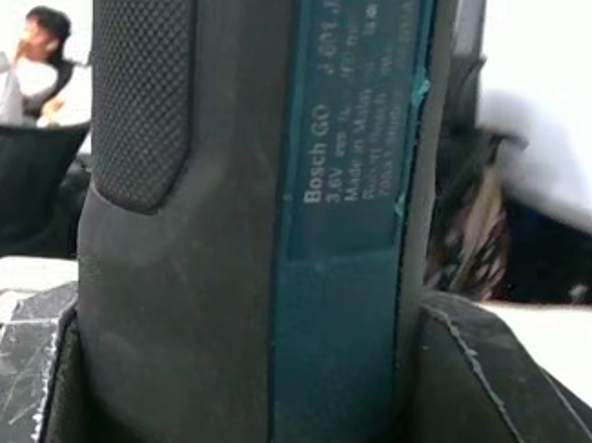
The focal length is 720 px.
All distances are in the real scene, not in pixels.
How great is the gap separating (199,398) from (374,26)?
0.039 metres

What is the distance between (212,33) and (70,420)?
40 millimetres

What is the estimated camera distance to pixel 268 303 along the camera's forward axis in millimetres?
67

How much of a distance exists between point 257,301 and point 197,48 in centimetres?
2.4

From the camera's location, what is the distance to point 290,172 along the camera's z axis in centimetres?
6.3

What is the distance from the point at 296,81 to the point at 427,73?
0.043 feet

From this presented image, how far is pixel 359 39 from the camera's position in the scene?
2.45 inches

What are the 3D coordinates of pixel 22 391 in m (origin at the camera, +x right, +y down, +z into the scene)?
(-0.026, 0.016, 0.066)

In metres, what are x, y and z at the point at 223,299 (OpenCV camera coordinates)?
(-0.007, 0.007, 0.067)

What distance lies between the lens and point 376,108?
65 mm

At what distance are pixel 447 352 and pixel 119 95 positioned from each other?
0.140 feet

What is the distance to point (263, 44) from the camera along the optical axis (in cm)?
6.0

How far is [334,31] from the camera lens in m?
0.061

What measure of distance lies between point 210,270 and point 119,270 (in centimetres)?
1.0

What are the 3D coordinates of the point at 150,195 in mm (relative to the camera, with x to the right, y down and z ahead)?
(-14, -2, 66)

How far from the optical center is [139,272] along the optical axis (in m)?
0.068

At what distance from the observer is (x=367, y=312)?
0.237 feet

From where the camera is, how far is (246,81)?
0.061 meters
